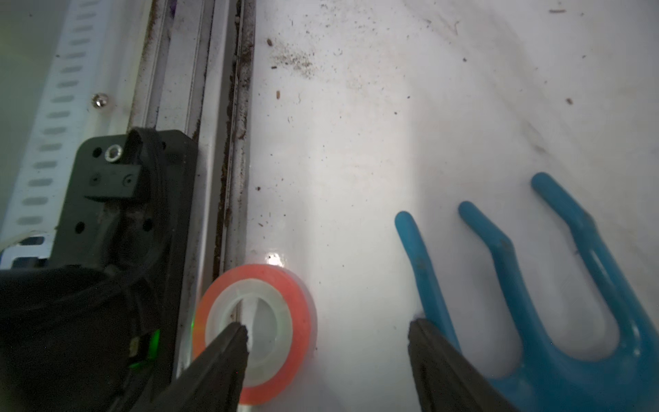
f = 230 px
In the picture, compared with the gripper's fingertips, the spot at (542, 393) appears lower.
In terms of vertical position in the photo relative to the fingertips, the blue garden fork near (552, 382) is further down.
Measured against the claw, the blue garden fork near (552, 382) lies right.
